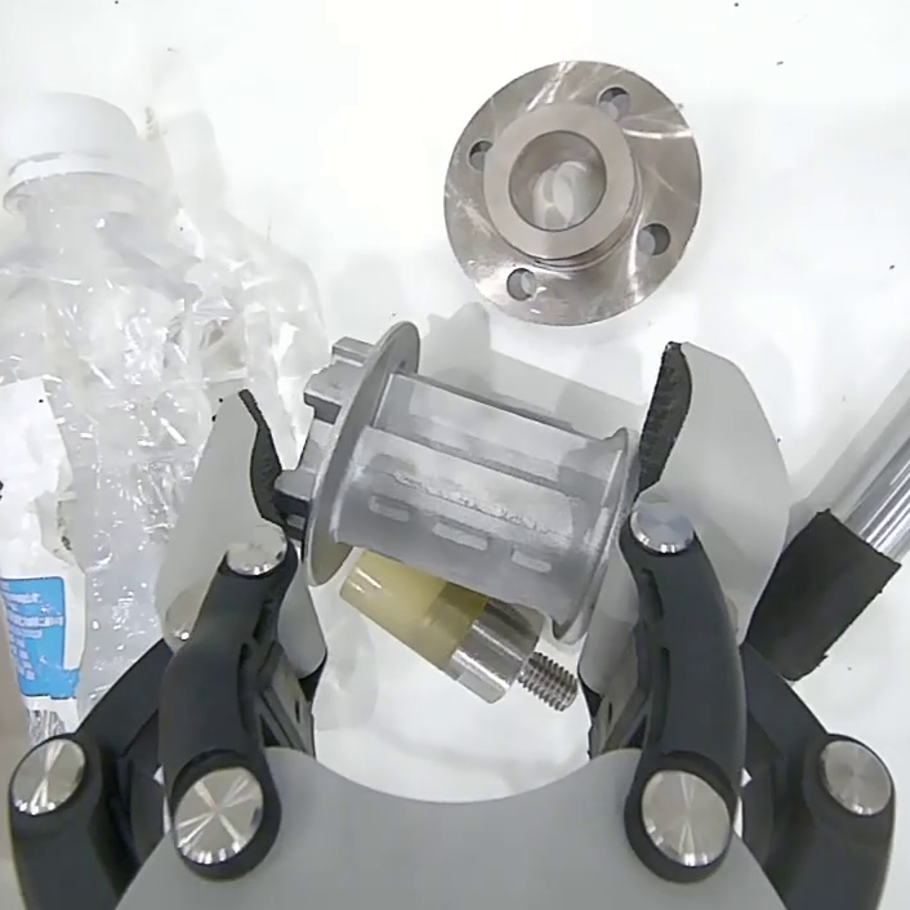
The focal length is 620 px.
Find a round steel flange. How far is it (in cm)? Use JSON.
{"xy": [572, 186], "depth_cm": 12.4}
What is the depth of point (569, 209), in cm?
12.7
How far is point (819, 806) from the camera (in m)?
0.06
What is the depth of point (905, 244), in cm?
12.3
